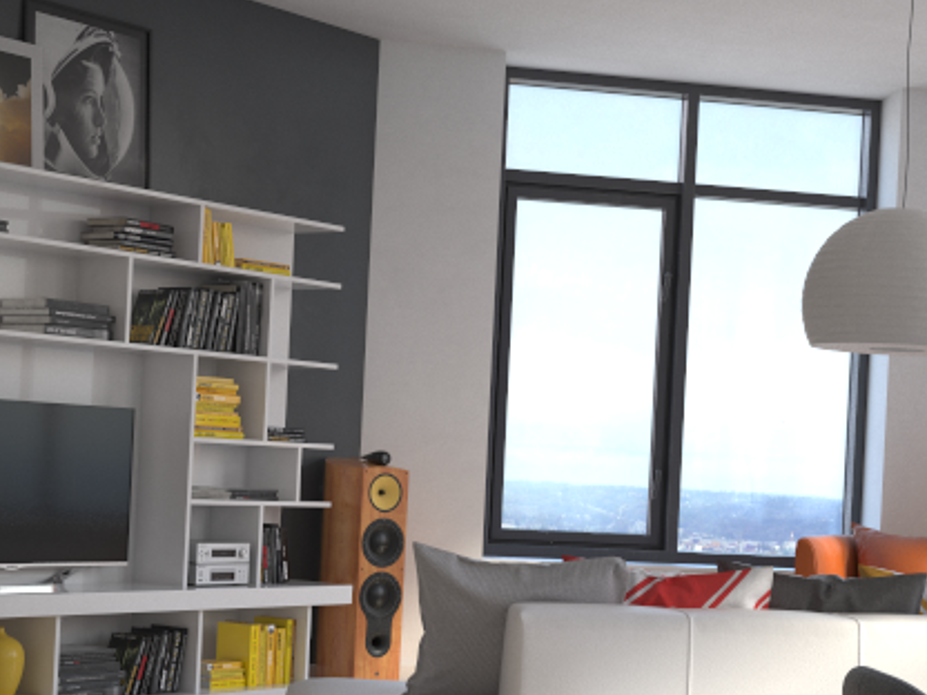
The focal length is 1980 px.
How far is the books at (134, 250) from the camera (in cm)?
781.8
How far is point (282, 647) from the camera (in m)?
8.450
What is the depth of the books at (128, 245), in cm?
781.9
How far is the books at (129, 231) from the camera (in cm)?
782.0
